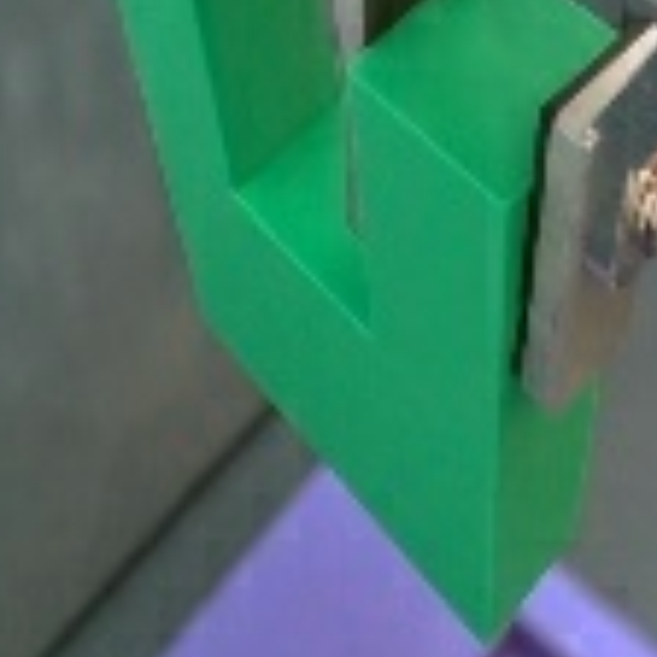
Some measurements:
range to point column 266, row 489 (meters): 0.466
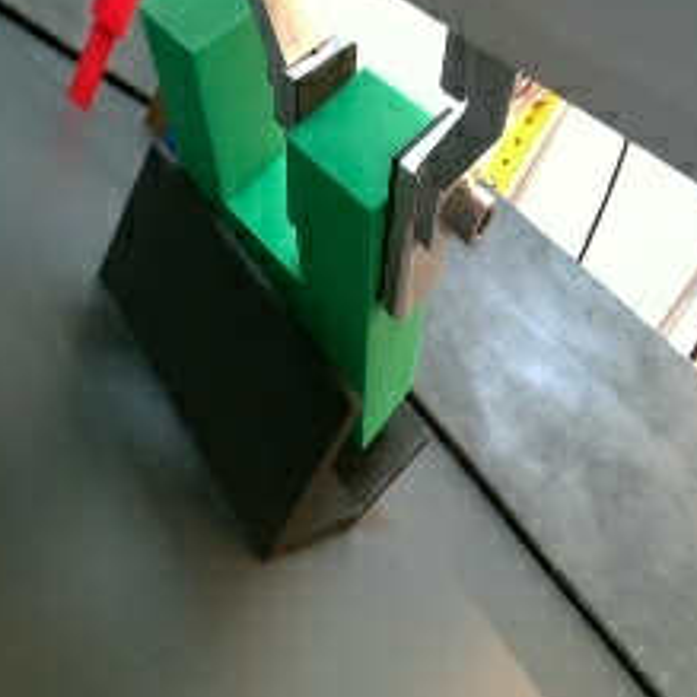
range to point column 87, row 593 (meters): 0.107
